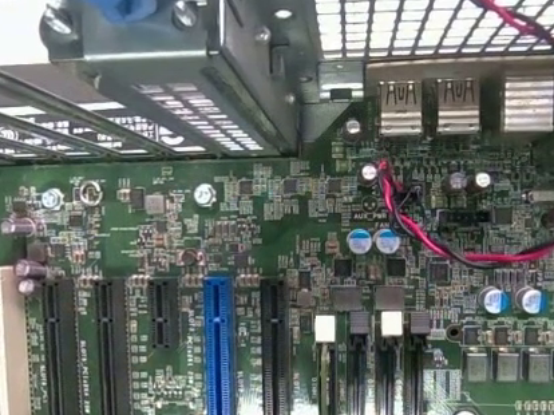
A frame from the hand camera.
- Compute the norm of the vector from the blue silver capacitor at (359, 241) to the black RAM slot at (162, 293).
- about 7.2 cm
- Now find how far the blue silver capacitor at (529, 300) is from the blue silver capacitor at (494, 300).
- about 1.2 cm
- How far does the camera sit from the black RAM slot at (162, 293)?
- about 18.8 cm
